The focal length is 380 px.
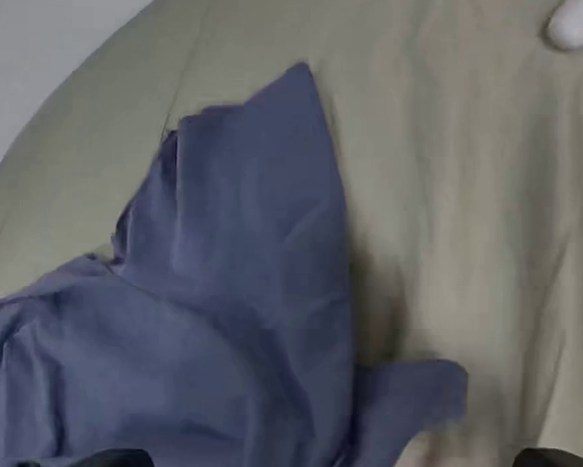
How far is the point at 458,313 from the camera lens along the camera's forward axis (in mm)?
160

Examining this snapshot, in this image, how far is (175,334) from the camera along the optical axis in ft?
0.766

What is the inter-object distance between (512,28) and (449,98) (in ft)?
0.292

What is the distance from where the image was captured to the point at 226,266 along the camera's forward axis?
0.733 ft

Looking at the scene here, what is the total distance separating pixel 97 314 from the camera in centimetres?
26.9

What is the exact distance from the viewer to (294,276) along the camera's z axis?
0.202 metres

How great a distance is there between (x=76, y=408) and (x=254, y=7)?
1.517ft

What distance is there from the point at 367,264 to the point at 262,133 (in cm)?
12.6

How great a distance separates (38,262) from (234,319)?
351 millimetres

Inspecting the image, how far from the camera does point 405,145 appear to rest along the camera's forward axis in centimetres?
21.8

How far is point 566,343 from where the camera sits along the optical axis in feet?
0.420

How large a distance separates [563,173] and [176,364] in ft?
0.824

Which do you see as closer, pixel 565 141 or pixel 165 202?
pixel 565 141

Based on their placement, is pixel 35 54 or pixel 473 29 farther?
pixel 35 54

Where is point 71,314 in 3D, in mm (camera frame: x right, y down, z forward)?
(-190, 62, 288)

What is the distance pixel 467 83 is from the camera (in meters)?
0.217

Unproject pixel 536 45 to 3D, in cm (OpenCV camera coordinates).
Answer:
(16.1, -13.5, 20.6)

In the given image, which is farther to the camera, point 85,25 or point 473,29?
point 85,25

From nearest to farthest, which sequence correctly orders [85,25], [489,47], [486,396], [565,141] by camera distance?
[486,396] → [565,141] → [489,47] → [85,25]

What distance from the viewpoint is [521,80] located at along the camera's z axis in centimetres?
19.9

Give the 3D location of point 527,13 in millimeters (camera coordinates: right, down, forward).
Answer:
(171, -176, 224)

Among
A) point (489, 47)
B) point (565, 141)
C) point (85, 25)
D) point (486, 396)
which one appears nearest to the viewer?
point (486, 396)

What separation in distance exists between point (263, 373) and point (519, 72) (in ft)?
0.787
